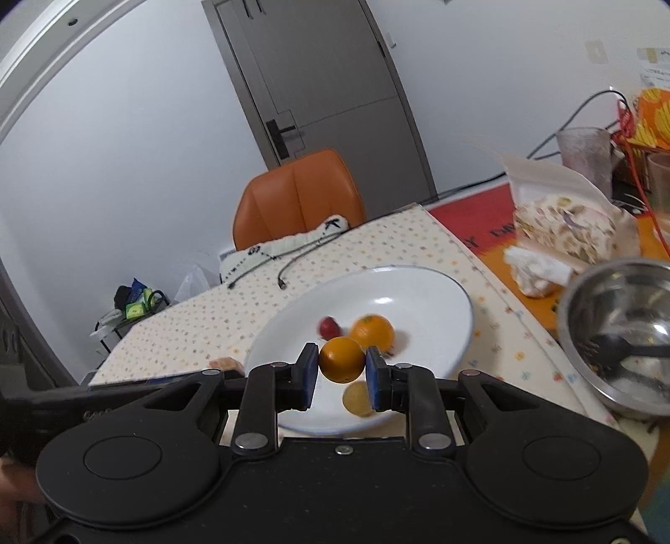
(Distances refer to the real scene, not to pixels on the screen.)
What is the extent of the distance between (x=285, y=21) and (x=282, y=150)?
0.795m

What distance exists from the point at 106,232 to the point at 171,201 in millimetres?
570

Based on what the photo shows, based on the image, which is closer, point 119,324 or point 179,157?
point 179,157

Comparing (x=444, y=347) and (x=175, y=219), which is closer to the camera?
(x=444, y=347)

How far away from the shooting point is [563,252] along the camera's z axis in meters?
0.264

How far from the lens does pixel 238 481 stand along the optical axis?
1.75 inches

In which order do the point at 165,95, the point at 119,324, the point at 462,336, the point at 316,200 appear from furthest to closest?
the point at 119,324, the point at 165,95, the point at 316,200, the point at 462,336

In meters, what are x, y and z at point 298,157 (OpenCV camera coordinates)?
(-0.256, -0.664, 1.637)

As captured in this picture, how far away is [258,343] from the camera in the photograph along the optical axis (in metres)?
0.297

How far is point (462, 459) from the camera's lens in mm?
51

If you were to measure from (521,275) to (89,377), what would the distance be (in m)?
3.140

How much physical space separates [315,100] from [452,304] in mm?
1626

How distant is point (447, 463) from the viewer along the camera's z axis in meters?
0.050

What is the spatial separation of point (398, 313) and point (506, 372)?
126 mm

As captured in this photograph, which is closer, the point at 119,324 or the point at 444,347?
the point at 444,347

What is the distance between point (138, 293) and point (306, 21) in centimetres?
195.4

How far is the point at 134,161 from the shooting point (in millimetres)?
1503

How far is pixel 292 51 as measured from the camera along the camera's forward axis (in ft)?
4.538

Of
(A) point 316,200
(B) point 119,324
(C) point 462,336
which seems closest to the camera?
(C) point 462,336

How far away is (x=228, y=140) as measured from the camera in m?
1.558

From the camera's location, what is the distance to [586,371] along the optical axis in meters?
0.128

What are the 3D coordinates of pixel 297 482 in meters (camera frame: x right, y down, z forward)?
(-0.008, 0.036, 0.046)

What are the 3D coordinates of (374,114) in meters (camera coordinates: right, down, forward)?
(0.170, -0.912, 1.583)
